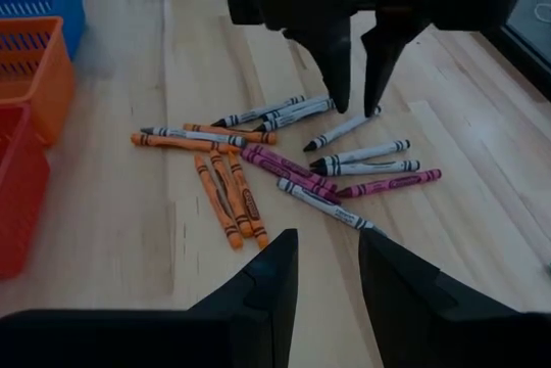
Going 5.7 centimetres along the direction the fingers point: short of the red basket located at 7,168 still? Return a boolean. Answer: true
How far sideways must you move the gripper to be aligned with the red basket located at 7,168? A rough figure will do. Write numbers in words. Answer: eighteen centimetres to the left
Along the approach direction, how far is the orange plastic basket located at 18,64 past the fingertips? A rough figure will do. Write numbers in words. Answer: twenty-three centimetres
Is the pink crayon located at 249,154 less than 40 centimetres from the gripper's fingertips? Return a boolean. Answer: true
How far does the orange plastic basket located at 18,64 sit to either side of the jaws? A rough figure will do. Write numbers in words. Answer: twenty-seven centimetres to the left
